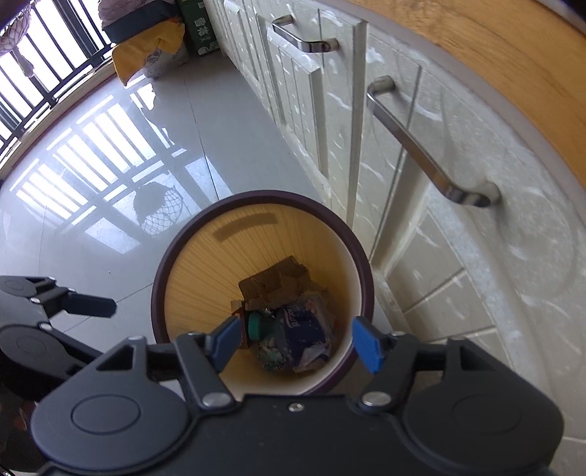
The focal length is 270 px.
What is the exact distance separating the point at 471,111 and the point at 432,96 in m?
0.028

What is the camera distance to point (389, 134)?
185mm

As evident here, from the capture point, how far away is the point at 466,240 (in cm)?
15.2

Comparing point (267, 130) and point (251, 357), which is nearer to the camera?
point (251, 357)

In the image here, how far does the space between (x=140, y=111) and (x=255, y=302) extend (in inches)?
39.13

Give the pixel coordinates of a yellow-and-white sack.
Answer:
(153, 55)

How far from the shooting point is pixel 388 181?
22.7cm

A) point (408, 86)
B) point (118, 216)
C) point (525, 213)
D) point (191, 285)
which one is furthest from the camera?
point (118, 216)

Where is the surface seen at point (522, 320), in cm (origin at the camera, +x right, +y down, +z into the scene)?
(13.3, 4.0, 11.9)

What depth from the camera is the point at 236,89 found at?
31.85 inches

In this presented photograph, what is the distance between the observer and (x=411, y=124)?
150 millimetres

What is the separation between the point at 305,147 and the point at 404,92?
33.9cm

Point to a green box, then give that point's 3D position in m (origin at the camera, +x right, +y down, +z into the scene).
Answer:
[200, 29], at (-0.439, -0.992, 0.838)

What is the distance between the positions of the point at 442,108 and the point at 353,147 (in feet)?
0.499

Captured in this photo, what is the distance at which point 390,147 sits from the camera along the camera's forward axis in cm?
19.4

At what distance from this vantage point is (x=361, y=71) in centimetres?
17.2

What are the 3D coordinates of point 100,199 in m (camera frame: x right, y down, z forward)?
(-0.670, -0.184, 0.729)

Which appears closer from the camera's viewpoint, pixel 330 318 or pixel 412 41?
pixel 412 41

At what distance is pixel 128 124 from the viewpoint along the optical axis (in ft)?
2.847
